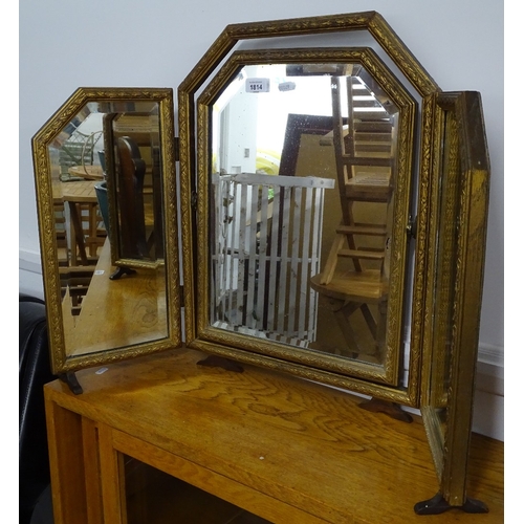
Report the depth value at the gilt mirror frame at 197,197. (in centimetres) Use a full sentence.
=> The gilt mirror frame at 197,197 appears at a camera distance of 145.1 centimetres.
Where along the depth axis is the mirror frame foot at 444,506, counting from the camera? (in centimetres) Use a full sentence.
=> Seen from the camera, the mirror frame foot at 444,506 lies at a depth of 115.9 centimetres.
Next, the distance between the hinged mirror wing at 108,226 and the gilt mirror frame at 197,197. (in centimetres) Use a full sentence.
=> Between the hinged mirror wing at 108,226 and the gilt mirror frame at 197,197, the distance is 14.9 centimetres.
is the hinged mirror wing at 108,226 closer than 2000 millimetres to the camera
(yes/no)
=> yes
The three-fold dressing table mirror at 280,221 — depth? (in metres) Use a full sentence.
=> The three-fold dressing table mirror at 280,221 lies at roughly 1.386 metres from the camera.
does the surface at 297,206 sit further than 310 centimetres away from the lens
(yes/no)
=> no
